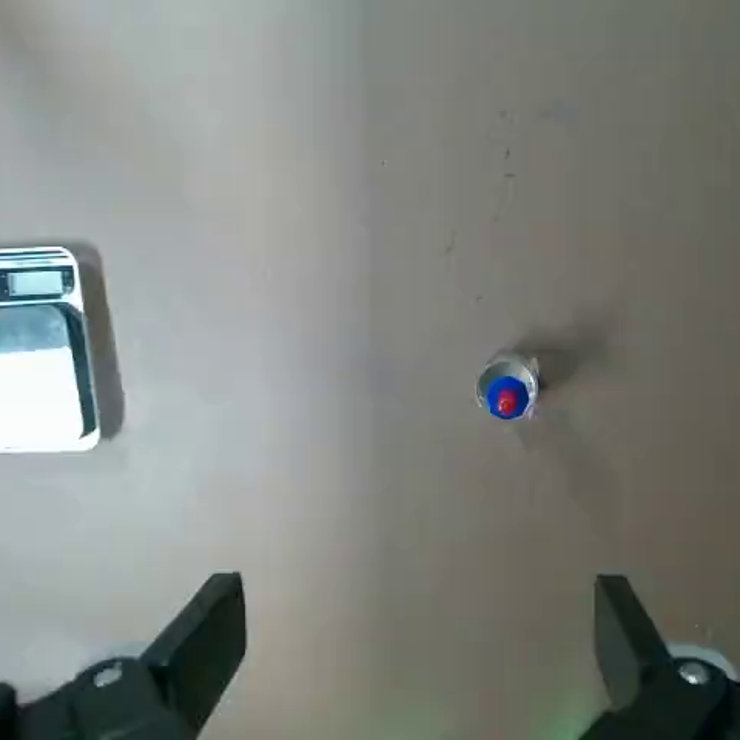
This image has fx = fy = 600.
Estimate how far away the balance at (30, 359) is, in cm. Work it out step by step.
Actual size ≈ 20.3 cm
Edge pixels: (30, 247), (30, 450)
Size in the image = 450 - 247 = 203 px
Depth = focal length · actual size / size in the image = 600 · 20.3 / 203 = 60.0 cm
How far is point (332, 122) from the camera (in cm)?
55.8
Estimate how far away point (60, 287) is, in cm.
57.8
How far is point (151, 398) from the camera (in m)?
0.610
